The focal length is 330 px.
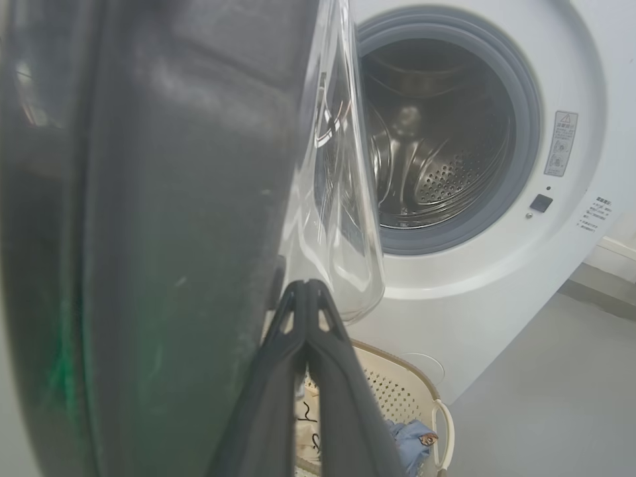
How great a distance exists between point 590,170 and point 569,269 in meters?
0.144

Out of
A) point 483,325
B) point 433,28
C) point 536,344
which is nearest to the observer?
point 433,28

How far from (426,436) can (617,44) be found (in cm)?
53.0

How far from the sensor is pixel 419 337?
22.73 inches

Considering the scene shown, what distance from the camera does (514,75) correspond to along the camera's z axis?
374 millimetres

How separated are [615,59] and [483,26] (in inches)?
5.71

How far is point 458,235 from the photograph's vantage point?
486mm

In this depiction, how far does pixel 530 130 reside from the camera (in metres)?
0.401

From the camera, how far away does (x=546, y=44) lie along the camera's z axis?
1.153ft

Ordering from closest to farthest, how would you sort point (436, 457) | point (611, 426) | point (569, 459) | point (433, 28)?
point (433, 28) < point (436, 457) < point (569, 459) < point (611, 426)

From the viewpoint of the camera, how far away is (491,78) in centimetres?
38.8

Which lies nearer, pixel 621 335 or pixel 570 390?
pixel 570 390

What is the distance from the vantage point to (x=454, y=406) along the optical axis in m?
0.668

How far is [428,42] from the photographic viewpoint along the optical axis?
1.233ft

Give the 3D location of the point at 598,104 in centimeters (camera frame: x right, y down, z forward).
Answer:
(32.4, -15.5, 36.4)

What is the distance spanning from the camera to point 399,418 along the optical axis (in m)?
0.561

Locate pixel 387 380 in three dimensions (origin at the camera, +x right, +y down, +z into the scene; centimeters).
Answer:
(12.1, 24.9, 57.6)

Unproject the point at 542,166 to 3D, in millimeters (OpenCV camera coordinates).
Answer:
(290, -93, 417)

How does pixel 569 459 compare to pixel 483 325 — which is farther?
pixel 569 459

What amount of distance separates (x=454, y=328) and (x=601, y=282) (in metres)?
1.110

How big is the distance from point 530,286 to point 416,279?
0.163 metres

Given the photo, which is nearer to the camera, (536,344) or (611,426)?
(611,426)

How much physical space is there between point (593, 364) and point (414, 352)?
2.297ft
